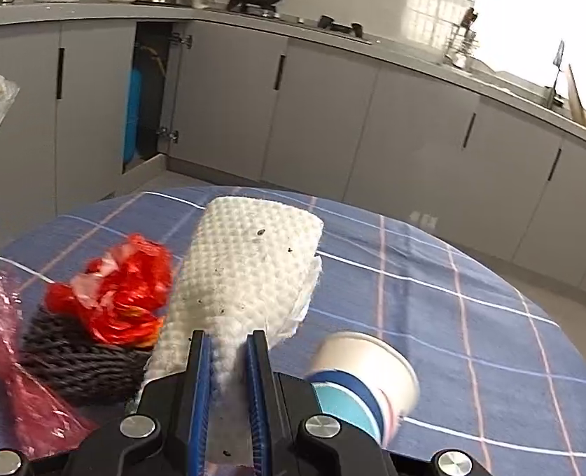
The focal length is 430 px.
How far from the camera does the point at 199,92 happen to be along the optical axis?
1.820 meters

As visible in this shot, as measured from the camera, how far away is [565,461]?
258mm

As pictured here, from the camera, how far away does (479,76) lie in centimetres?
203.6

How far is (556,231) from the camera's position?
1757 mm

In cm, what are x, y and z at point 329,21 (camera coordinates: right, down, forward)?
(19.4, -97.9, 179.7)

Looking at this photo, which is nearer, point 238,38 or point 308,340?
point 308,340

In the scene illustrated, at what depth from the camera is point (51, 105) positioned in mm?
1036

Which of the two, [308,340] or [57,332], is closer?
[57,332]

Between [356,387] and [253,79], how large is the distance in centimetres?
172.1

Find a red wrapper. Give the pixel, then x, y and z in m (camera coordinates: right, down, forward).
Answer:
[120, 297], at (-0.102, 0.036, 0.242)

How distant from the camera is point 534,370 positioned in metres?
0.353

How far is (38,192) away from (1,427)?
44.09 inches

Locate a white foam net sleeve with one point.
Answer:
(246, 269)

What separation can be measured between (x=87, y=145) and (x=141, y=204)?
1027 millimetres

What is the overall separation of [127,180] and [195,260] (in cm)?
165.7

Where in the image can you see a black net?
[78, 360]

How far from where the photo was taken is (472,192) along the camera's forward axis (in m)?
1.773

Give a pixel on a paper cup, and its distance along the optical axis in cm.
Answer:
[365,381], 22.5 cm

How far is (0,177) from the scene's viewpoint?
926mm

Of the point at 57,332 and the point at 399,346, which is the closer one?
the point at 57,332

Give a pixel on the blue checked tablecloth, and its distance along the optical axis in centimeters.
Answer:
(470, 339), 37.9 centimeters

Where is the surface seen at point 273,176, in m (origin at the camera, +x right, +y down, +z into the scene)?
(-0.086, -0.278, 1.938)

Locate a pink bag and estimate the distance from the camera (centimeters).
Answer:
[1, 339], 18.7 centimeters
